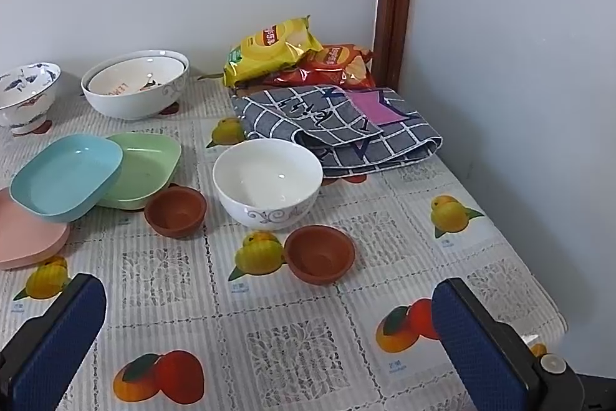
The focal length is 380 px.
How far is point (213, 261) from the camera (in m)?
0.404
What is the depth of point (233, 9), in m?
0.723
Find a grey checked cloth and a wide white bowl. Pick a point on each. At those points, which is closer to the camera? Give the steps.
Grey checked cloth: pixel (356, 131), depth ≈ 54.7 cm
Wide white bowl: pixel (13, 94), depth ≈ 63.9 cm
Compare the depths: 54.7 < 63.9
Closer: grey checked cloth
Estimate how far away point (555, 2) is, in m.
0.381
